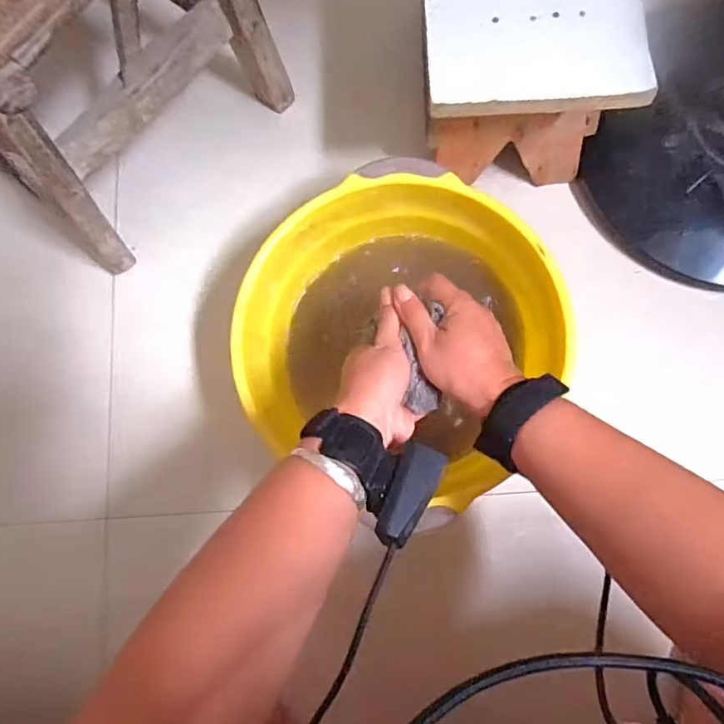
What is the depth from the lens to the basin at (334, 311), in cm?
53.4
